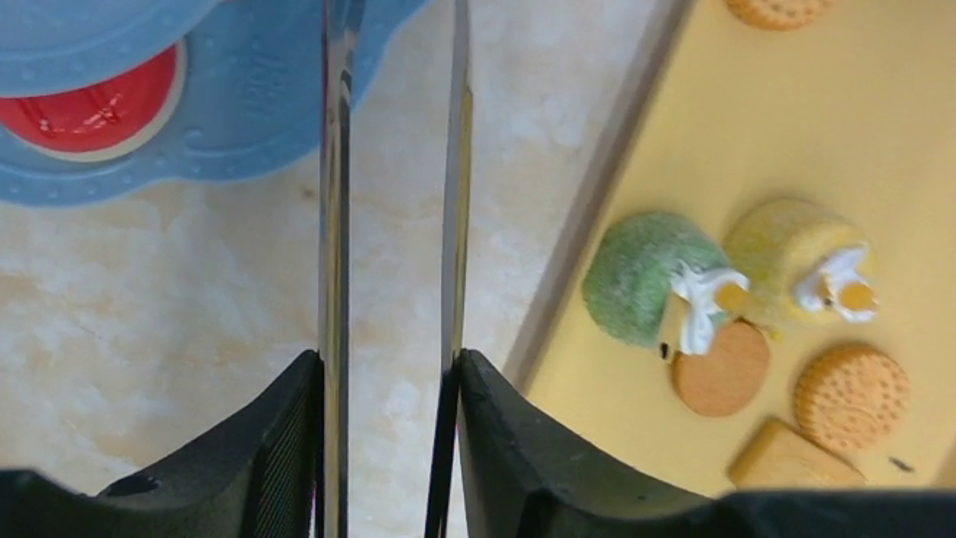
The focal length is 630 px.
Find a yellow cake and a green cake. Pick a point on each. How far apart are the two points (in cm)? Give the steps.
Yellow cake: pixel (801, 255), depth: about 23.4 cm
Green cake: pixel (653, 242), depth: about 23.5 cm
Difference across the image: about 5.7 cm
Depth difference = 23.5 - 23.4 = 0.1 cm
Distance = sqrt(difference across the image^2 + depth difference^2) = sqrt(5.7^2 + 0.1^2) = 5.7 cm
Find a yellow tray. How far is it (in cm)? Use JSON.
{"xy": [832, 114], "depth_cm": 25.4}
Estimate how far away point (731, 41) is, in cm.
24.3
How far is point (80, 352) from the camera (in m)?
0.247
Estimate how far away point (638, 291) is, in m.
0.232
